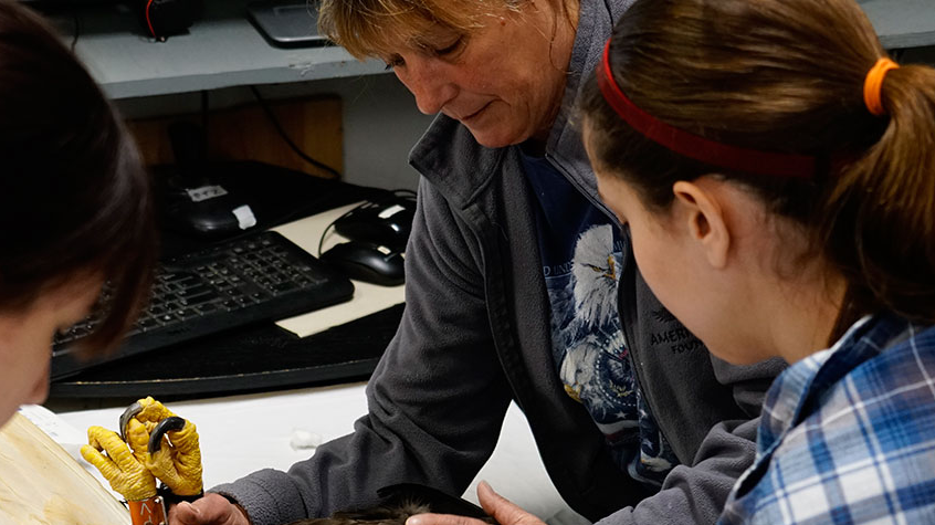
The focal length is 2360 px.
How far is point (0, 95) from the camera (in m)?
1.45
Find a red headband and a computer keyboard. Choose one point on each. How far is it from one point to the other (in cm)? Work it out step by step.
Red headband: at (700, 143), depth: about 165.0 cm
Computer keyboard: at (219, 296), depth: about 261.4 cm
Gap across the image: about 36.4 cm
Depth gap = 261.4 - 165.0 = 96.4 cm
Total distance = sqrt(gap across the image^2 + depth gap^2) = sqrt(36.4^2 + 96.4^2) = 103.0 cm
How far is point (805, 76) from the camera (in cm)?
162.3
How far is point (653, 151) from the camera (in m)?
1.68
